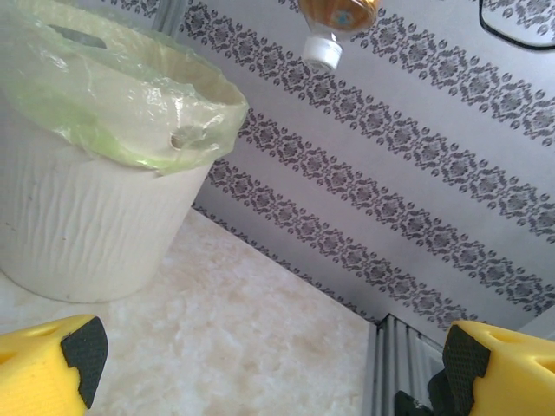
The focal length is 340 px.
To come in line with the gripper, the bin at pixel (118,120) has to travel across the image to the right.
In this shot, the vertical image direction of the bin at pixel (118,120) with respect to the bottle is down.
To place the bottle at the bin at pixel (118,120), the robot would have to move it horizontally to the left in the image.
